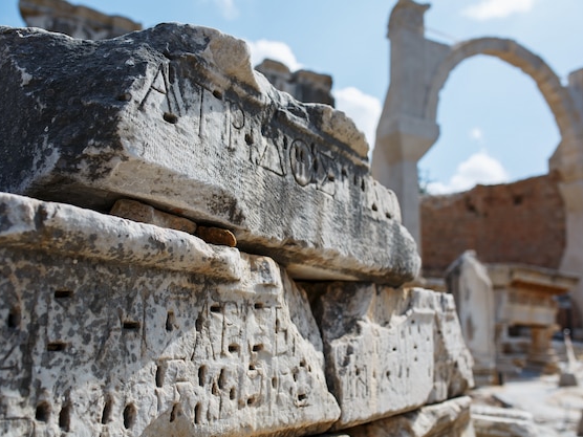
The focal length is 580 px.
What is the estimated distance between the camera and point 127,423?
139 cm

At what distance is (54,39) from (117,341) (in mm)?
864

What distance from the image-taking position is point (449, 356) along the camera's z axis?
10.4ft

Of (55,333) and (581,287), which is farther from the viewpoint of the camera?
(581,287)

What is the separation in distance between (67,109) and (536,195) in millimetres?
16476

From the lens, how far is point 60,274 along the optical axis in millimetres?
1276

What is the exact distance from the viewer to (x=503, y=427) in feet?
13.1

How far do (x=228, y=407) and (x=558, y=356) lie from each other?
11.0m

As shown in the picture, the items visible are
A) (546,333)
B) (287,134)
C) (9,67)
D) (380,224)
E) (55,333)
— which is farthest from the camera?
(546,333)

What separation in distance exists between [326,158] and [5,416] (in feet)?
4.82

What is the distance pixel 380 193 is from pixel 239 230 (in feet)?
3.52

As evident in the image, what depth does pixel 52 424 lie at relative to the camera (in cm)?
123

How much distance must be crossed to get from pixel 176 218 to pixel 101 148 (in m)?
0.33

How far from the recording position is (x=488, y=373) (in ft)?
25.5

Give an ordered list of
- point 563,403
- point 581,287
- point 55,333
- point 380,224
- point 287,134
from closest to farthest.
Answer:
point 55,333 < point 287,134 < point 380,224 < point 563,403 < point 581,287

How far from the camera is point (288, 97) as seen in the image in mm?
2113

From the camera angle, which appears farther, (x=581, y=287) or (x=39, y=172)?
(x=581, y=287)

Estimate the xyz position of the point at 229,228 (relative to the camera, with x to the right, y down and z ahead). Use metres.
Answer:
(-0.19, 0.03, 1.78)

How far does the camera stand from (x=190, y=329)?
5.17 feet

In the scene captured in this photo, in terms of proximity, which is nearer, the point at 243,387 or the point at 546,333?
the point at 243,387

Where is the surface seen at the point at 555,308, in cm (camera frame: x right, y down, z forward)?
(498, 170, 1098)

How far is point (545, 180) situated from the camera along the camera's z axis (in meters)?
15.8

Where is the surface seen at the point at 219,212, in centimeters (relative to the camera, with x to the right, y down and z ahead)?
(-21, -2, 171)
